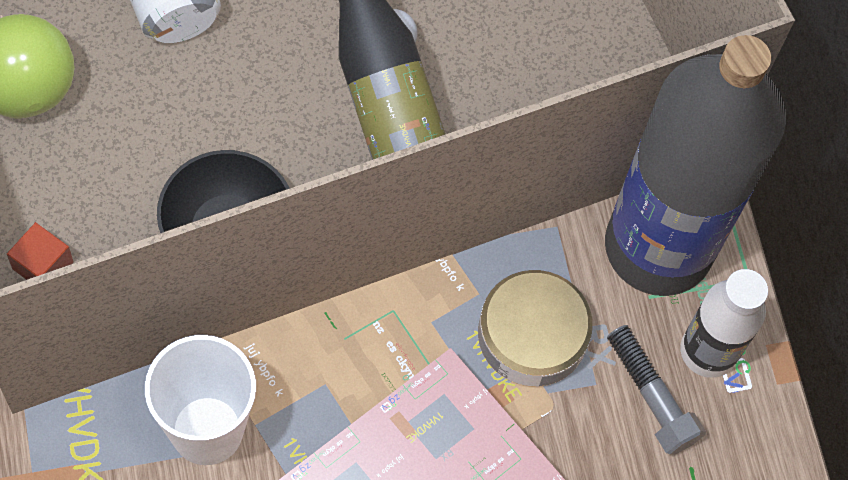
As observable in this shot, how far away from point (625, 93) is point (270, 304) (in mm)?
312

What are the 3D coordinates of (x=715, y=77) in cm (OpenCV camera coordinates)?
(18.9, -10.5, 119.3)

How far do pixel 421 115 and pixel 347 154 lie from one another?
97 millimetres

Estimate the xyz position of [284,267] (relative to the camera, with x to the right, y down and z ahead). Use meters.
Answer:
(-0.100, 0.020, 1.324)

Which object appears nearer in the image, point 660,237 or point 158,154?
point 660,237

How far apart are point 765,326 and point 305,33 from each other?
0.440 meters

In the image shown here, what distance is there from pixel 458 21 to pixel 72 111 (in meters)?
0.323

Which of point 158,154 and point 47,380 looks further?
point 158,154

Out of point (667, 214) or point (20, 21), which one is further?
point (20, 21)

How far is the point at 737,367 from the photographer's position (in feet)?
4.662

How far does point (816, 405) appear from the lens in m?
1.855

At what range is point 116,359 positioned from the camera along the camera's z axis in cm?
135.5

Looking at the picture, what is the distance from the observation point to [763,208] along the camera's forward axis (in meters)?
1.921

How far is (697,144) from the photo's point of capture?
1.219 meters

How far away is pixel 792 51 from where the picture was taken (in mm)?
1760

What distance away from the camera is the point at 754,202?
1947 mm

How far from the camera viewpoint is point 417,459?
1345 millimetres
